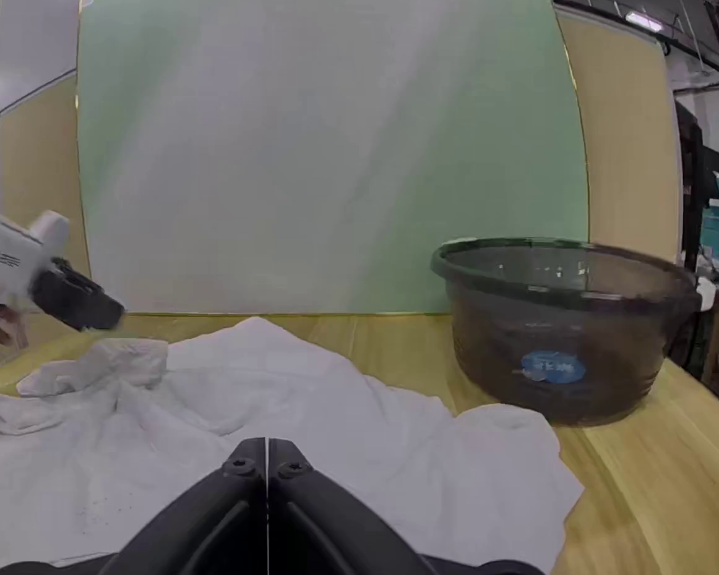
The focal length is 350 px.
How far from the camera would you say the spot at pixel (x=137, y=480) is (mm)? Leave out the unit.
228
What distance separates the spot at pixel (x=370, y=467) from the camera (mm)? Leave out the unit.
275
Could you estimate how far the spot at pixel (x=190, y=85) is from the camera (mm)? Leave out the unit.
595
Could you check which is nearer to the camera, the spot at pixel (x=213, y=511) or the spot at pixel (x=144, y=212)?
spot at pixel (x=213, y=511)
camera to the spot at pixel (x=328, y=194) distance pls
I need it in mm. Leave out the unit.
644
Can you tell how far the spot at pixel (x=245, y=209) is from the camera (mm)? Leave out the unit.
652
